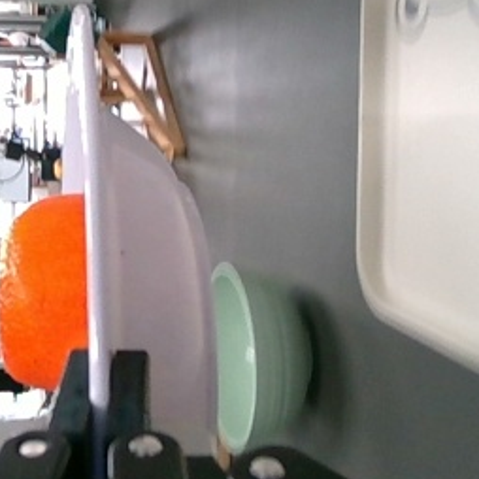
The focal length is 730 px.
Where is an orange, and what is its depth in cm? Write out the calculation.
Location: (42, 283)
Edges: (41, 200), (41, 387)
Span in pixels = 387 - 200 = 187 px
True span ≈ 6.0 cm
Depth = focal length * true span / span in pixels = 730 * 6.0 / 187 = 23.4 cm
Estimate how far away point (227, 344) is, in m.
0.603
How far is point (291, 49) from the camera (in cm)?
58.6
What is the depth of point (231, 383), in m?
0.591
